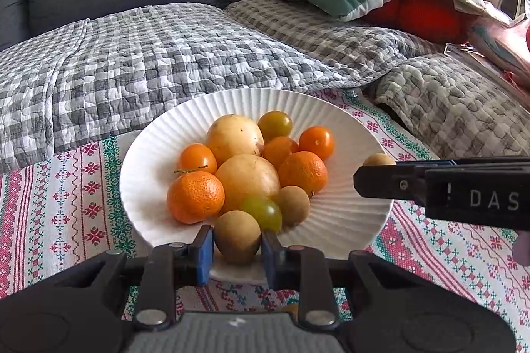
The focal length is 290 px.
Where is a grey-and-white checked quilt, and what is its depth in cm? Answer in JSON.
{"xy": [153, 59], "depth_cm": 32.3}
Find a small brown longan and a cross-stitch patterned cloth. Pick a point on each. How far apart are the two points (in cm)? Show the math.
Small brown longan: pixel (293, 199), depth ≈ 18.8 cm
Cross-stitch patterned cloth: pixel (64, 197), depth ≈ 23.2 cm
Difference across the image ≈ 19.8 cm
Depth difference = 23.2 - 18.8 = 4.4 cm
Total distance = √(difference across the image² + depth difference²) = √(19.8² + 4.4²) = 20.3 cm
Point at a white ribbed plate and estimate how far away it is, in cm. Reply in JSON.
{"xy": [345, 224], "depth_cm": 18.1}
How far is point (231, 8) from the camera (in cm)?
68.7
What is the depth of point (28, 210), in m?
0.220
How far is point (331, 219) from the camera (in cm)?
19.3
